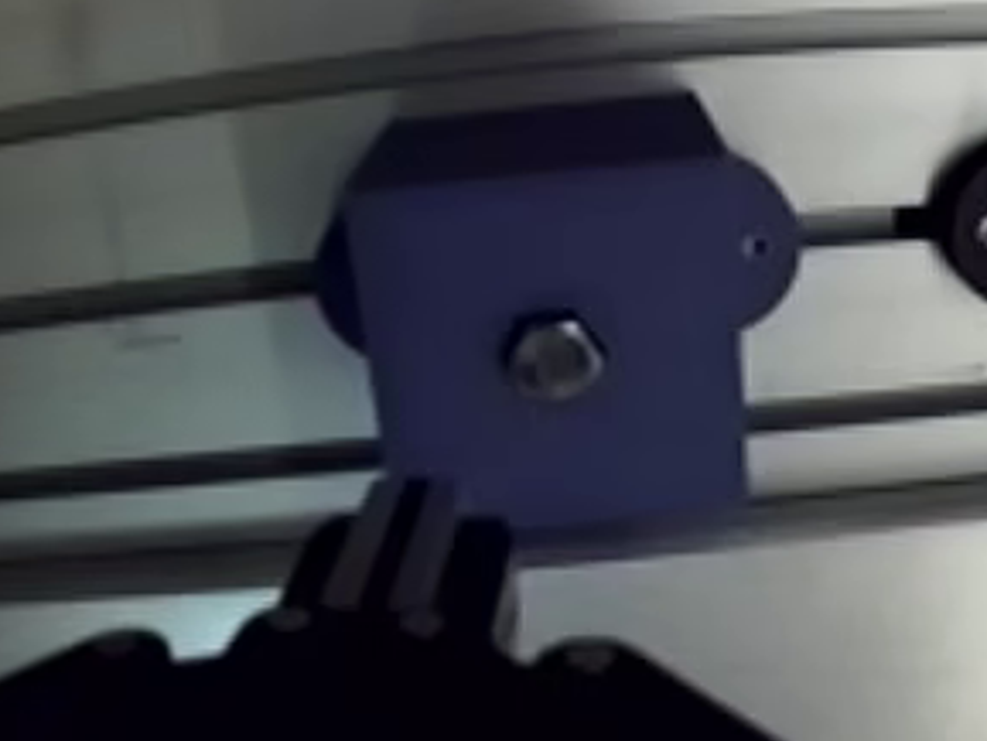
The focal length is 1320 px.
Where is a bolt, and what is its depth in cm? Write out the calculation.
Pixel: (558, 360)
Opposite edges: (507, 358), (606, 358)
Apparent span = 606 - 507 = 99 px
Real span ~ 1.9 cm
Depth = focal length * real span / apparent span = 1320 * 1.9 / 99 = 25.3 cm
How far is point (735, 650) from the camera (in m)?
0.362
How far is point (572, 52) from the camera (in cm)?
30.8
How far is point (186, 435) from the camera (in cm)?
33.5
